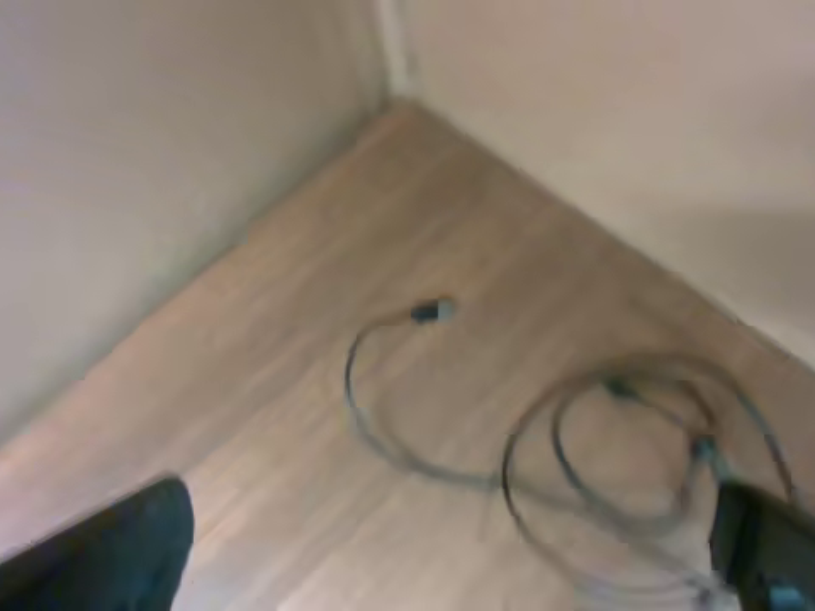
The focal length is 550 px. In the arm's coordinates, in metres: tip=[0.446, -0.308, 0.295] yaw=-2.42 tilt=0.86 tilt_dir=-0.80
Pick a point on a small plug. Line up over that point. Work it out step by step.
Small plug: pixel (433, 311)
Spot straight below the gripper: (481, 542)
Gap right in the picture ≈ -0.037 m
Gap up in the picture ≈ 0.168 m
Picture right, in the arm's axes = (cos(yaw), sin(yaw)) = (cos(-2.42), sin(-2.42)) = (-0.751, -0.661)
Picture up, in the arm's axes = (-sin(yaw), cos(yaw)) = (0.661, -0.751)
Move = gap right × picture right + gap up × picture up = -0.037 × (-0.751, -0.661) + 0.168 × (0.661, -0.751) = (0.139, -0.102) m
New position = tip + move = (0.446, -0.308) + (0.139, -0.102) = (0.585, -0.410) m
Distance to move = √(0.139² + (-0.102)²) = 0.172 m
Already lined up (within 0.02 m)? 0.172 ≥ 0.02, so no
